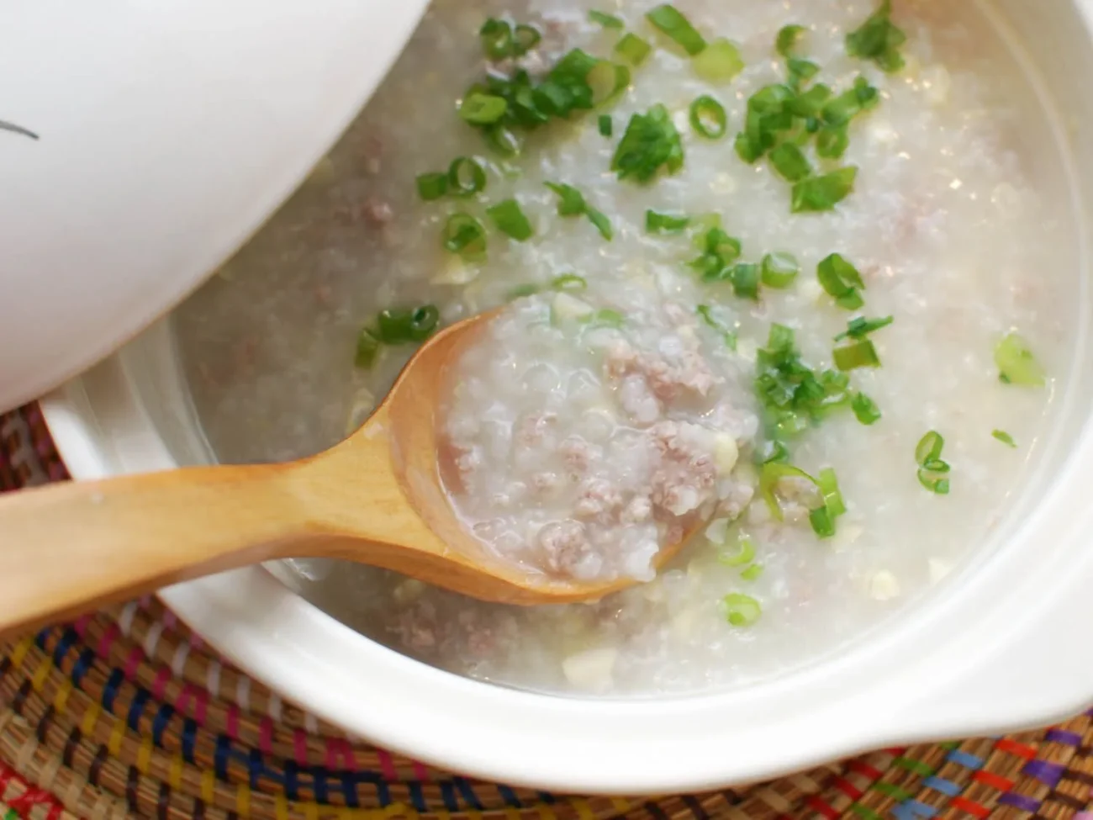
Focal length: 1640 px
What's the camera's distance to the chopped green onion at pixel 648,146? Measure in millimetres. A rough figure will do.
Roughly 278 mm.
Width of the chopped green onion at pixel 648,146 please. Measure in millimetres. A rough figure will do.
Roughly 11 mm.
